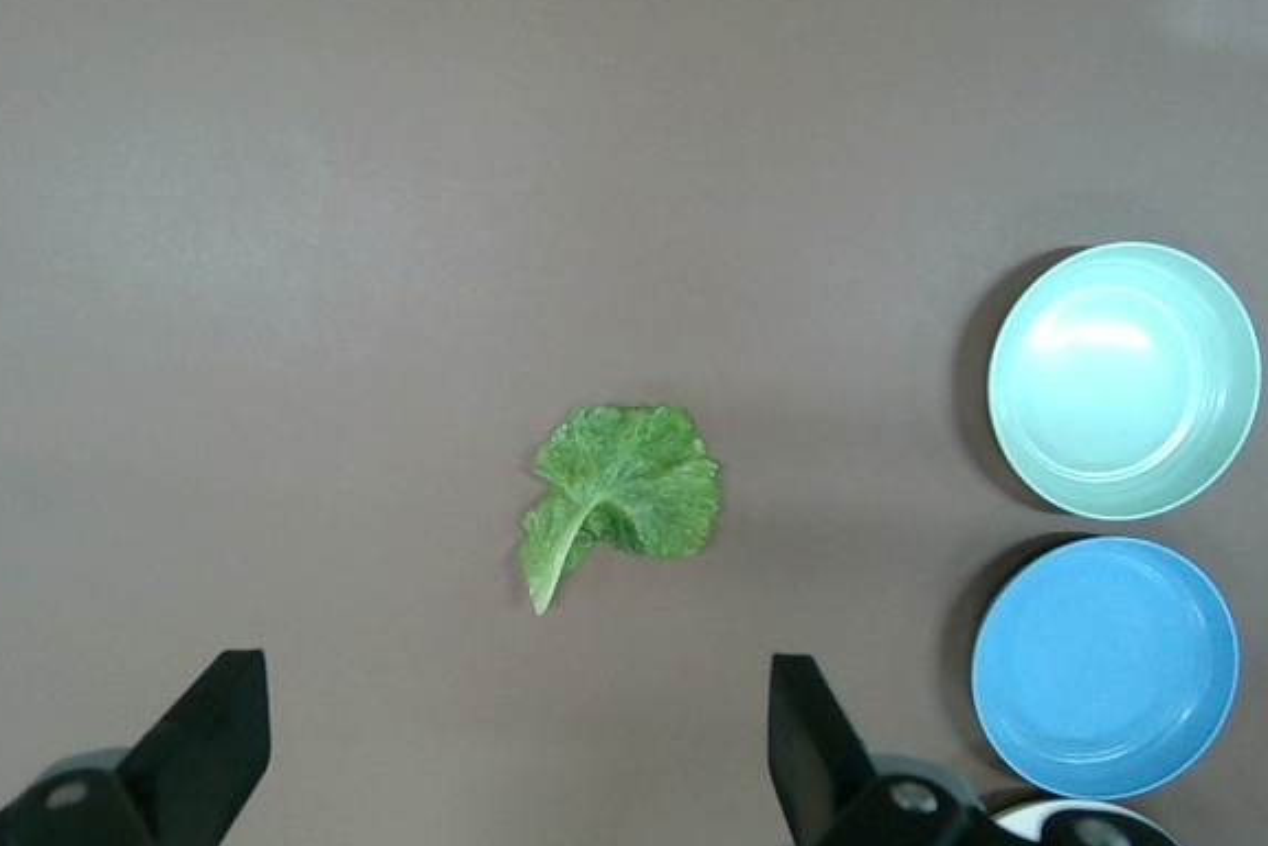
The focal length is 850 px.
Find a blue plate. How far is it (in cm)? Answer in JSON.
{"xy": [1104, 677], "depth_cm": 63.6}
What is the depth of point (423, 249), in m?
0.604
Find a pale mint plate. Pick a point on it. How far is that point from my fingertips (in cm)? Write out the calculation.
Where the fingertips would meet: pixel (518, 702), depth ~ 16.4 cm
Pale mint plate: pixel (1124, 365), depth ~ 61.6 cm
Forward = object depth - fingertip depth = 61.6 - 16.4 = 45.2 cm
Right of the fingertips ~ 41.3 cm
Down from the fingertips ~ -7.3 cm
Straight-line distance = sqrt(forward**2 + right**2 + down**2) = sqrt(45.2**2 + 41.3**2 + (-7.3)**2) = 61.7 cm
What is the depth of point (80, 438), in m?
0.606
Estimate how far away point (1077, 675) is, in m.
0.635
